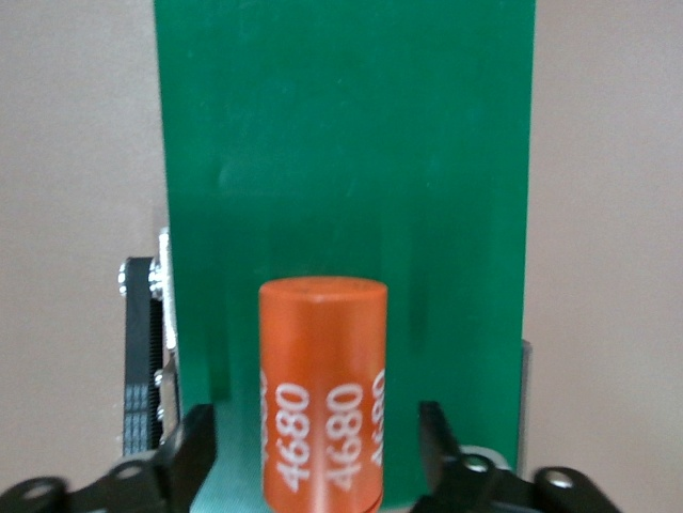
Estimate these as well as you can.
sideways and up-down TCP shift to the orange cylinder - Right: 4 millimetres and up: 29 millimetres
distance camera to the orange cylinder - 123 millimetres
